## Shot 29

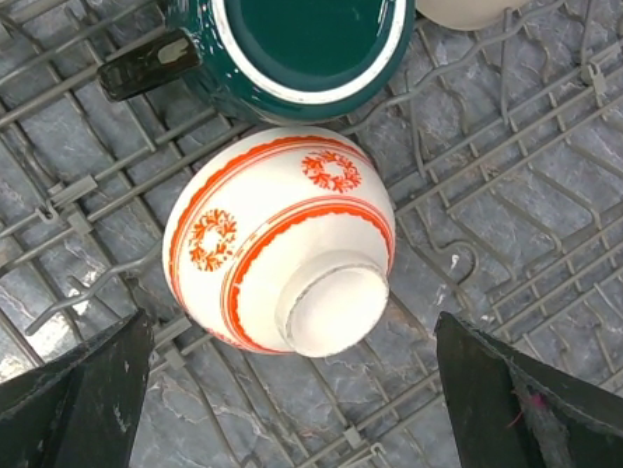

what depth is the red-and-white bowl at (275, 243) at 8.4 inches
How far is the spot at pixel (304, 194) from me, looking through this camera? 8.6 inches
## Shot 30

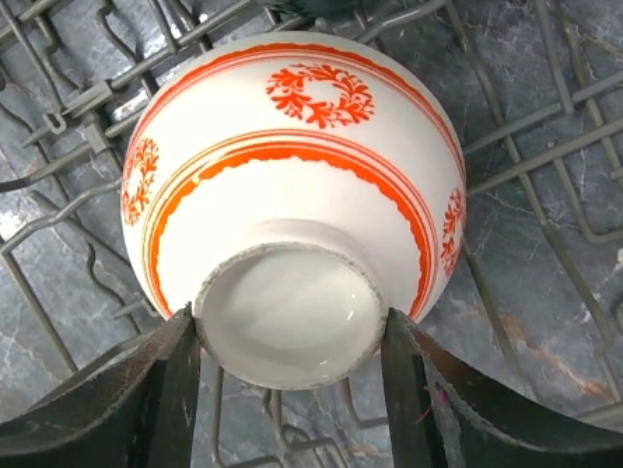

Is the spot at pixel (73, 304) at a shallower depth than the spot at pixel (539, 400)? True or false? false
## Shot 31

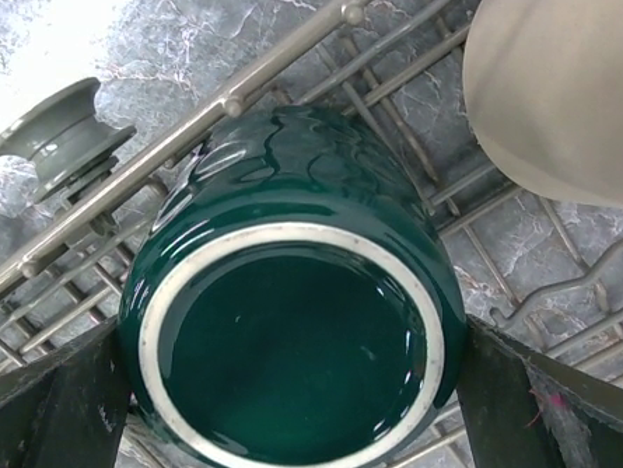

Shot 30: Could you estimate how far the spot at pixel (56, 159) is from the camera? 9.3 inches
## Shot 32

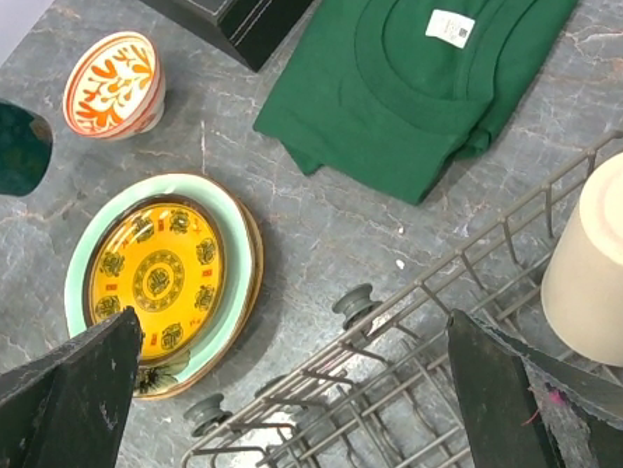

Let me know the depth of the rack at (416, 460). 14.6 inches
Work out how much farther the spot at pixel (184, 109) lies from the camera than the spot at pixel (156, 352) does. 4.4 inches
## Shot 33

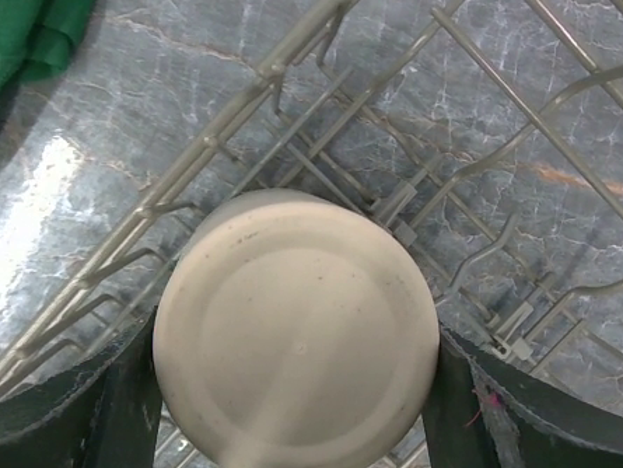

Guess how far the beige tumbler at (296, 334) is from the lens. 4.6 inches
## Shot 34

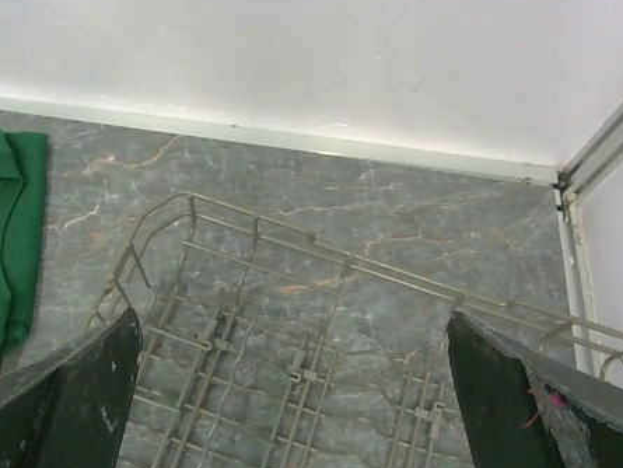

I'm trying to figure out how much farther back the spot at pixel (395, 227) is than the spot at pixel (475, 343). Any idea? 17.4 inches
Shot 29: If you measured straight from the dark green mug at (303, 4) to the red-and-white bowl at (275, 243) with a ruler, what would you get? 3.4 inches
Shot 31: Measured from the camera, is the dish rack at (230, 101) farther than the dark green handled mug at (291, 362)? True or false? false
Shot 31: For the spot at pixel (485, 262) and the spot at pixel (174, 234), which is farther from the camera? the spot at pixel (485, 262)
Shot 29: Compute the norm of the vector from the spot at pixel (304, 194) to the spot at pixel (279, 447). 6.8 inches
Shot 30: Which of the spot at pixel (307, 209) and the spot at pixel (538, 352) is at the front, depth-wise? the spot at pixel (307, 209)
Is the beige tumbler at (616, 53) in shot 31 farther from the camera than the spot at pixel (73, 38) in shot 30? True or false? false
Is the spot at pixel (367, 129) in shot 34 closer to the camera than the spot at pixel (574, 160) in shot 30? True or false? false
